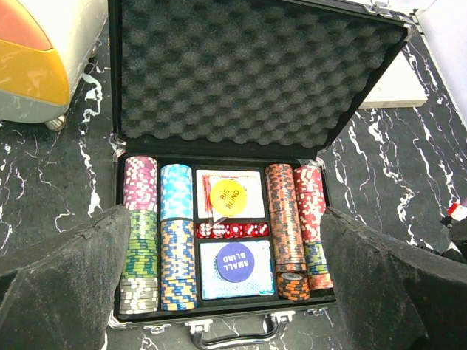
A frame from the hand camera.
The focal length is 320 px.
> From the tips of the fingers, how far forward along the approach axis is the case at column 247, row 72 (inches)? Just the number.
9.0
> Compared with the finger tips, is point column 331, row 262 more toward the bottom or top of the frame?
bottom
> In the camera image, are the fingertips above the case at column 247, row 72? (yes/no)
no
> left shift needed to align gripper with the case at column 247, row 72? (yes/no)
no
